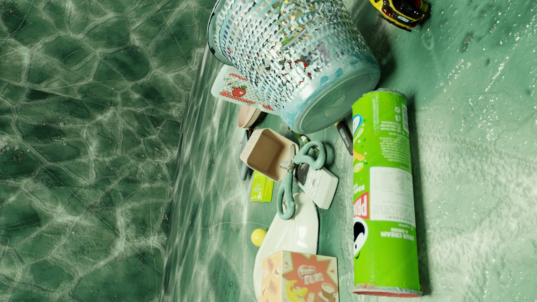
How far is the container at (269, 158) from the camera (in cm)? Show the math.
Edges: (243, 147), (286, 172)
Real size ≈ 10.7 cm
Size in pixels = √((286 − 243)² + (172 − 147)²) = 50 px
Focal length ≈ 380 px
Depth = focal length × real size / size in pixels = 380 × 10.7 / 50 = 81.3 cm
